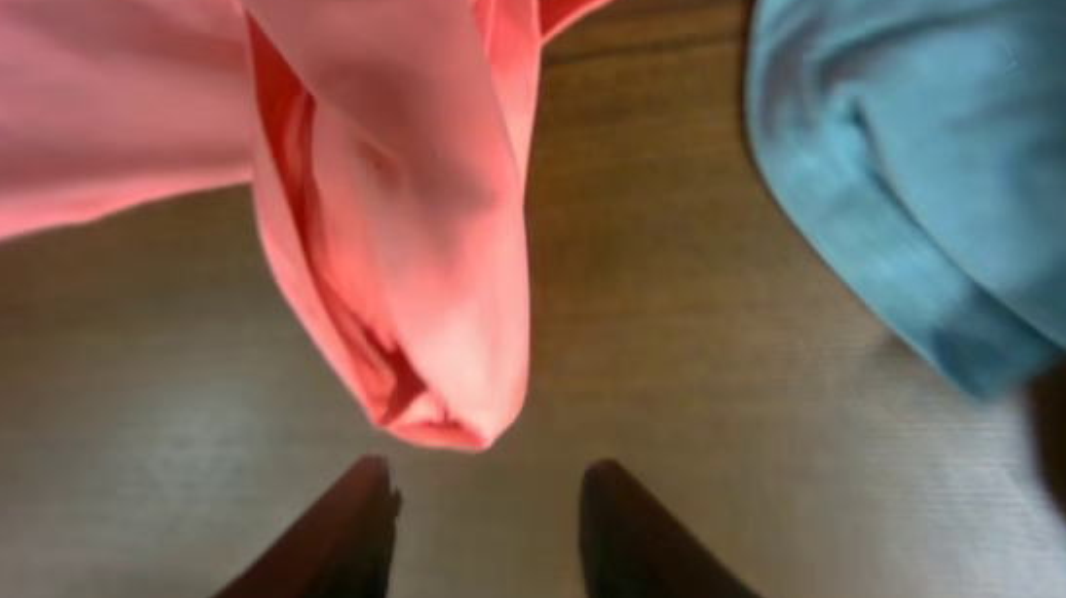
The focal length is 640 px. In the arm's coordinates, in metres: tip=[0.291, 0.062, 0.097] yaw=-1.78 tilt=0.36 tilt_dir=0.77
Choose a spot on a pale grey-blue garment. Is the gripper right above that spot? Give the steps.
Pale grey-blue garment: at (930, 67)
Spot straight below the gripper: (588, 297)
Offset right in the picture ≈ 0.078 m
Offset up in the picture ≈ 0.066 m
Picture right, in the arm's axes = (cos(yaw), sin(yaw)) = (cos(-1.78), sin(-1.78)) = (-0.208, -0.978)
Picture up, in the arm's axes = (-sin(yaw), cos(yaw)) = (0.978, -0.208)
Move = offset right · picture right + offset up · picture up = 0.078 · (-0.208, -0.978) + 0.066 · (0.978, -0.208) = (0.048, -0.090) m
New position = tip + move = (0.291, 0.062) + (0.048, -0.090) = (0.339, -0.028) m
Length of the move = √(0.048² + (-0.090)²) = 0.102 m
Lined up (within 0.02 m)? 0.102 ≥ 0.02, so no
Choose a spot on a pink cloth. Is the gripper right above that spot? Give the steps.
Pink cloth: at (82, 94)
Spot straight below the gripper: (588, 297)
Offset right in the picture ≈ -0.185 m
Offset up in the picture ≈ 0.060 m
Picture right, in the arm's axes = (cos(yaw), sin(yaw)) = (cos(-1.78), sin(-1.78)) = (-0.208, -0.978)
Picture up, in the arm's axes = (-sin(yaw), cos(yaw)) = (0.978, -0.208)
Move = offset right · picture right + offset up · picture up = -0.185 · (-0.208, -0.978) + 0.060 · (0.978, -0.208) = (0.097, 0.168) m
New position = tip + move = (0.291, 0.062) + (0.097, 0.168) = (0.388, 0.230) m
Length of the move = √(0.097² + 0.168²) = 0.194 m
Lined up (within 0.02 m)? 0.194 ≥ 0.02, so no
